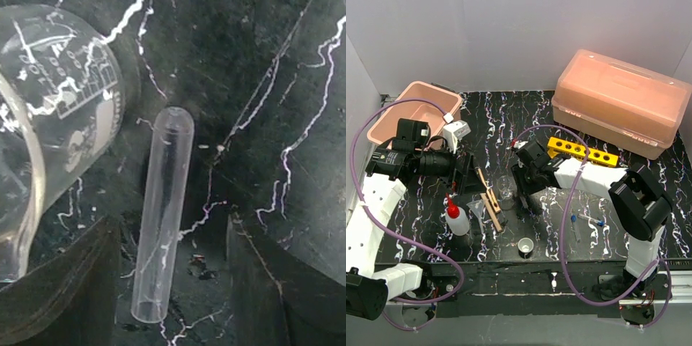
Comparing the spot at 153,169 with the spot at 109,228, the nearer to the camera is the spot at 109,228.
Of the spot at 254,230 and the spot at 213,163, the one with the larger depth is the spot at 213,163.
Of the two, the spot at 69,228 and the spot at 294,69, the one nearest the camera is the spot at 294,69.
